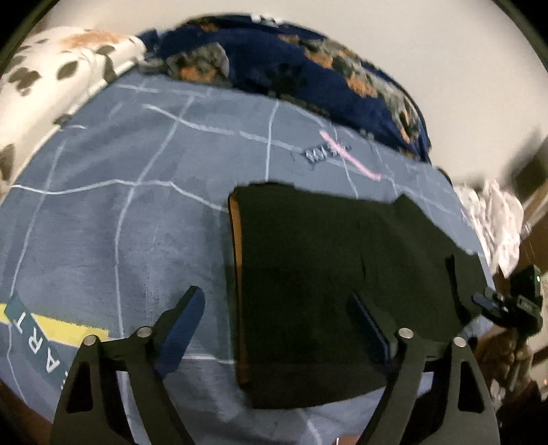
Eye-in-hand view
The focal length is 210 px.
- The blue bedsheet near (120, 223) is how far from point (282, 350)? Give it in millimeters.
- 140 mm
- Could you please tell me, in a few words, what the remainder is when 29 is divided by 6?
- The remainder is 5.
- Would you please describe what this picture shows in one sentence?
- A two-fingered black gripper is held above a dark piece of cloth lying on a blue patterned sheet, with a floral-printed pillow and a darker patterned fabric further back.
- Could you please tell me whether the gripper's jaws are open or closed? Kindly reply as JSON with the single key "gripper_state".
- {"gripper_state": "open"}
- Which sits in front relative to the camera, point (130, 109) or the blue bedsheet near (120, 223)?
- The blue bedsheet near (120, 223) is closer to the camera.
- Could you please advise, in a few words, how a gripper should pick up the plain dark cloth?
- Pinch an edge and lift gently.
